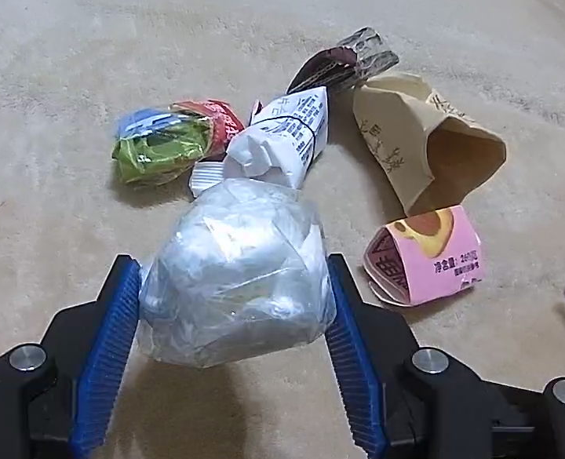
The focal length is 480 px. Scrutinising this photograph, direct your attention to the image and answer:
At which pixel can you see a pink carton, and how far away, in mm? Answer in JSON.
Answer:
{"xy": [426, 256], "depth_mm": 217}

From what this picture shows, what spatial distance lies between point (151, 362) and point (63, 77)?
169 millimetres

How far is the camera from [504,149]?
229mm

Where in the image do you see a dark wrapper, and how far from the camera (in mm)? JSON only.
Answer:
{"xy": [344, 63], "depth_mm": 250}

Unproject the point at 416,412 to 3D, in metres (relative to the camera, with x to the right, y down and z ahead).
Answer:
(0.022, 0.030, 0.074)

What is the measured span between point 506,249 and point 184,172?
0.626 ft

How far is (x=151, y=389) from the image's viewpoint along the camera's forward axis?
0.561 ft

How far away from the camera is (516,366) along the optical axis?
0.226 meters

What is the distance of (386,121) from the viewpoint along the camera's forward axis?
0.250 metres

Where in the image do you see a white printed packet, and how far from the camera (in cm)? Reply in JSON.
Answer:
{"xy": [286, 132], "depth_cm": 21.8}

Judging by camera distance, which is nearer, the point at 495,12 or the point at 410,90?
the point at 410,90

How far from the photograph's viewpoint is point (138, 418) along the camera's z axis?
0.163 meters

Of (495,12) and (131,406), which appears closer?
(131,406)

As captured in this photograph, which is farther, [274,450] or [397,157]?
[397,157]

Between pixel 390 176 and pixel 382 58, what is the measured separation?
73 mm

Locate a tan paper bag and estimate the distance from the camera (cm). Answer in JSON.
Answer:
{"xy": [426, 151], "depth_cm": 22.9}

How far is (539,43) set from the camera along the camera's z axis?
0.460 metres

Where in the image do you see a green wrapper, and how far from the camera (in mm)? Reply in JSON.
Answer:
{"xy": [157, 151], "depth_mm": 212}

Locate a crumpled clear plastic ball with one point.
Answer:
[233, 276]

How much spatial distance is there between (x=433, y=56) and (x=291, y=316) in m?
0.339

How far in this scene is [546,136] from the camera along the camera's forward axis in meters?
0.350

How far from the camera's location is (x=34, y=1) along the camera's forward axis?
0.892 ft

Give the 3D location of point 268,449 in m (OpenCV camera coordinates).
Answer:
(-0.003, 0.085, 0.171)
